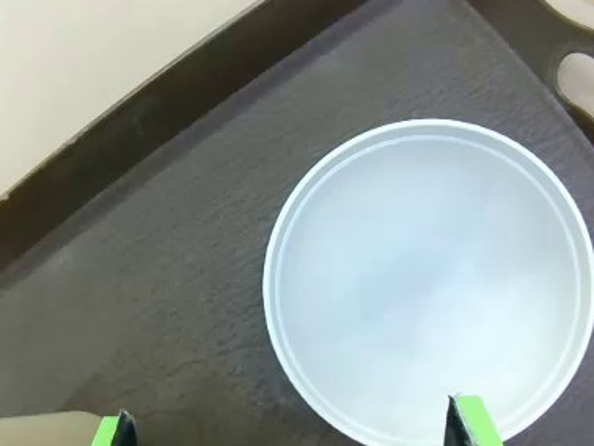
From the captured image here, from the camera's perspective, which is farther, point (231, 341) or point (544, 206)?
point (231, 341)

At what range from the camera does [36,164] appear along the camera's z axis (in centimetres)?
26.6

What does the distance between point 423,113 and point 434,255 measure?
0.220ft

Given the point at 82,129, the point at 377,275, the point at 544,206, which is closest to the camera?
the point at 544,206

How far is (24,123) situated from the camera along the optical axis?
0.272 meters

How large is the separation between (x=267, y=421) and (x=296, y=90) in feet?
0.486

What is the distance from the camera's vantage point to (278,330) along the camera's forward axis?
0.614 ft

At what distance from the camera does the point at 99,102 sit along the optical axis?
26.9cm

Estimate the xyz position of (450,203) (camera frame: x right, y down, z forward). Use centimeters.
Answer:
(6.1, -0.8, 22.0)

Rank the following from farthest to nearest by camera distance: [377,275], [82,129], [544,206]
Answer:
[82,129] → [377,275] → [544,206]

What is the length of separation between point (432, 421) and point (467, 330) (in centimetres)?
3.9

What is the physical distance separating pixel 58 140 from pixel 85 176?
35mm

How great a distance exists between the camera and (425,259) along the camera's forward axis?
22.5cm

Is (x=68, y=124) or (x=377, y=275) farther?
(x=68, y=124)

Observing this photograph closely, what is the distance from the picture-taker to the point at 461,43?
25.4 centimetres

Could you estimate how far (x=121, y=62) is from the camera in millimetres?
273

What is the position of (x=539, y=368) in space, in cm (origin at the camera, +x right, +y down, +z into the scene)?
(8.9, 5.2, 18.9)

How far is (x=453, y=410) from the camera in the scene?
128 millimetres

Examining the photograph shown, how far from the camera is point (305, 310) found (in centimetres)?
21.5

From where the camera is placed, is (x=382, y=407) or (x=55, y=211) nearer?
(x=382, y=407)

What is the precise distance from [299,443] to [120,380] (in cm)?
8.4

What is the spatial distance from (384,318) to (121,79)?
0.564ft

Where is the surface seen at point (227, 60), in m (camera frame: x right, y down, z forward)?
(-0.031, -0.074, 0.249)
